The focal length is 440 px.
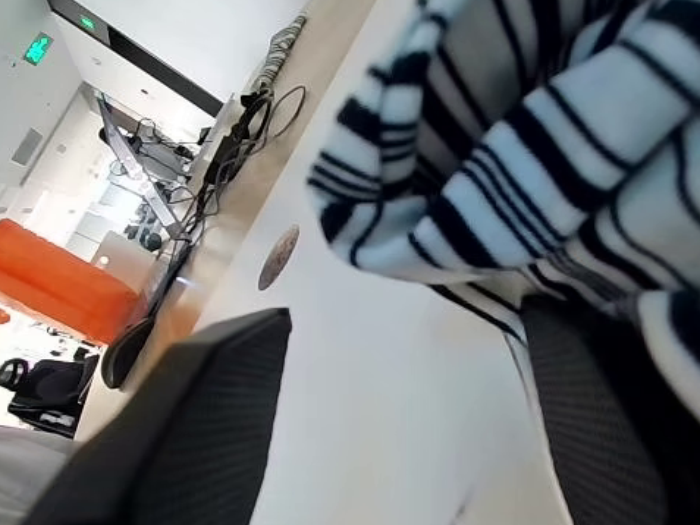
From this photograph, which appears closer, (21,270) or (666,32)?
(666,32)

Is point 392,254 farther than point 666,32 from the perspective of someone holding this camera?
Yes

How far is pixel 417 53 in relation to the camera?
63mm

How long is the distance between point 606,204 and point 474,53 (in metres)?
0.03

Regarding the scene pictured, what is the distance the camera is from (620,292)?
0.07 meters

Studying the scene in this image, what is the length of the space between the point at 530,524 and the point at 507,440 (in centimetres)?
2.1

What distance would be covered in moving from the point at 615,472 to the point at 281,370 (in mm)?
62

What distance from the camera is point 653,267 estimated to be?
6.0 centimetres

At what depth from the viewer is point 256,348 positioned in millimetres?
80

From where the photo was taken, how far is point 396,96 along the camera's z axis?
6.5 cm

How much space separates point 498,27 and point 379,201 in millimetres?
30

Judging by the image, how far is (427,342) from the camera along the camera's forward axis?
0.521 feet

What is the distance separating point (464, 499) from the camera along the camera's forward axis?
0.381ft

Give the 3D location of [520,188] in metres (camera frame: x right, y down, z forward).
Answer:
(0.024, -0.010, 0.062)

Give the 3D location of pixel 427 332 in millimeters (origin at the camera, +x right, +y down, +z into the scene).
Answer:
(29, 26, 161)

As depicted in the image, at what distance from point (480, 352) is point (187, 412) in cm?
10.0

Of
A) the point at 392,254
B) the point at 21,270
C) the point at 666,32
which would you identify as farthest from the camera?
the point at 21,270

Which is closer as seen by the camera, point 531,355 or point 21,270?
point 531,355

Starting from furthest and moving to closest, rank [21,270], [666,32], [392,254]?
1. [21,270]
2. [392,254]
3. [666,32]

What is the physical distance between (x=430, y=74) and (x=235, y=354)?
53 millimetres

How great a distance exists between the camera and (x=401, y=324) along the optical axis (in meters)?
0.18

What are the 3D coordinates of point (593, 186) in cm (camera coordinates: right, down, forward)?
(3.2, -1.0, 5.8)

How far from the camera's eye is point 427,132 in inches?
2.89
